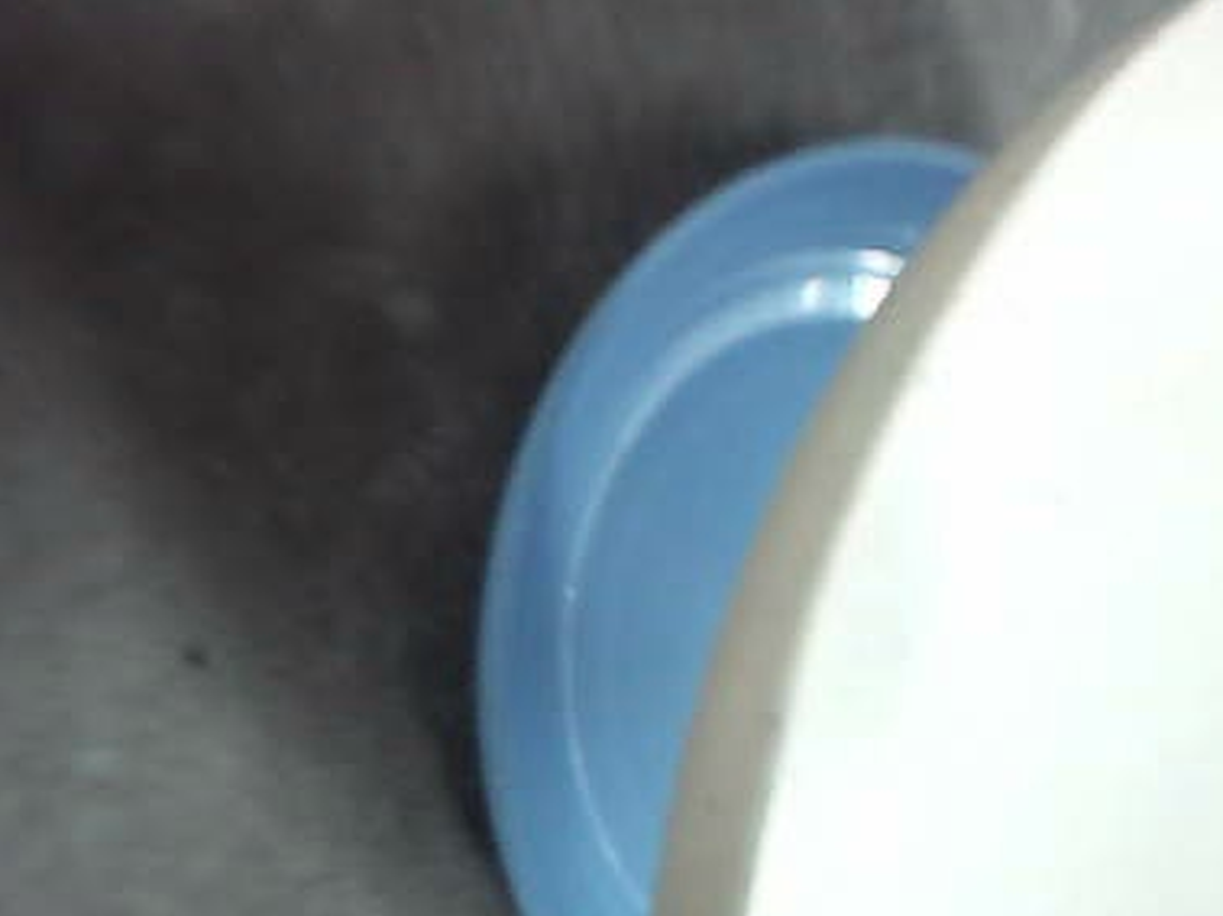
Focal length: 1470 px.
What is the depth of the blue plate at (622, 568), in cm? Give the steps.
Real size ≈ 14.2 cm
Opposite edges: (505, 874), (814, 150)
Size in pixels = sqrt((814 - 505)^2 + (874 - 150)^2) = 787 px
Depth = focal length * real size / size in pixels = 1470 * 14.2 / 787 = 26.5 cm
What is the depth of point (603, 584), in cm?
27.0
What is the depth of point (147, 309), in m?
0.23
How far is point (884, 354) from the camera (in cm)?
10.5
